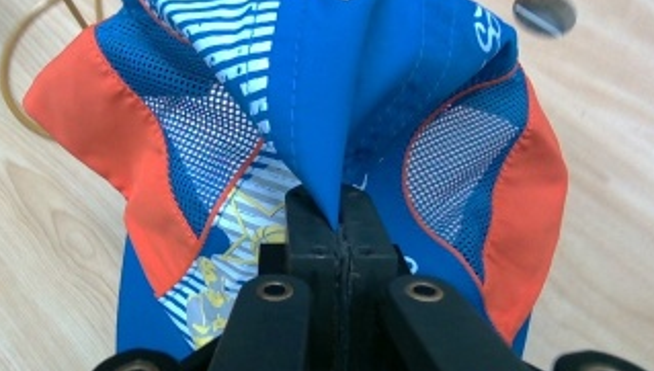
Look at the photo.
The point at (283, 97) is how far from the point at (121, 89), in cm?
Approximately 6.3 centimetres.
How long would a straight line from the point at (409, 44) to the point at (355, 56) be, in cm?
Approximately 1.4 centimetres.
distance from camera to the point at (269, 111), in cm?
Approximately 10.1 centimetres.
Depth estimate for the point at (409, 44), please. In cm, please.
Approximately 11.3 centimetres.
The point at (269, 111) to the point at (203, 249), how far, in cm?
Approximately 5.8 centimetres.
Tell me the distance from the viewpoint to the point at (355, 56). In cm, please.
Approximately 10.9 centimetres.
Of the two, the point at (121, 89) and the point at (283, 97), which is closest to the camera?
The point at (283, 97).
